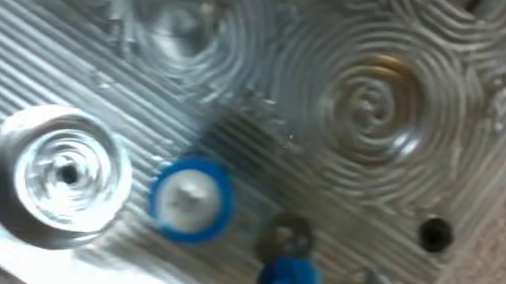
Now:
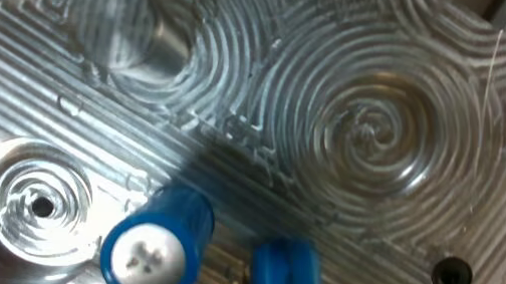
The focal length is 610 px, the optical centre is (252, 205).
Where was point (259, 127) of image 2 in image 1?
[272, 102]
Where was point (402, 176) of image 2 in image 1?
[394, 147]
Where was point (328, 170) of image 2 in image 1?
[332, 140]
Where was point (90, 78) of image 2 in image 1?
[122, 55]
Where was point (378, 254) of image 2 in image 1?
[372, 215]
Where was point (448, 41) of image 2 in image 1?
[435, 30]
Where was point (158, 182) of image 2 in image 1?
[180, 148]
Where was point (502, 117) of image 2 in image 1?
[481, 96]
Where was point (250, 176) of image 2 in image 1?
[263, 144]
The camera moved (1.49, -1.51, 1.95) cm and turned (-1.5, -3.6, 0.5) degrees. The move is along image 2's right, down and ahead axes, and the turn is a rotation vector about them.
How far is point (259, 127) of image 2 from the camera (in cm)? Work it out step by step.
In image 1: (272, 102)
Lens distortion: small
Corrected for the turn = (272, 102) rotated by (1.5, 3.6, -0.5) degrees = (310, 85)
Shift in x = 310 - 259 = 51 px
Pixels from centre = 310 - 252 = 58 px
Depth = (focal length · move right - pixels from centre · move ahead) / shift = (610 · 1.49 - 58 · 1.95) / 51 = (908.9 - 113.1) / 51 = 795.8 / 51 = 15.6 cm
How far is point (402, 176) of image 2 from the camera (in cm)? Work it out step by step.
In image 1: (394, 147)
Lens distortion: small
Corrected for the turn = (394, 147) rotated by (1.5, 3.6, -0.5) degrees = (435, 128)
Shift in y = 128 - 176 = -48 px
Pixels from centre = 128 - 205 = -77 px
Depth = (focal length · move down - pixels from centre · move ahead) / shift = (610 · (-1.51) - (-77) · 1.95) / (-48) = (-921.1 - (-150.15)) / (-48) = -770.95 / (-48) = 16.1 cm
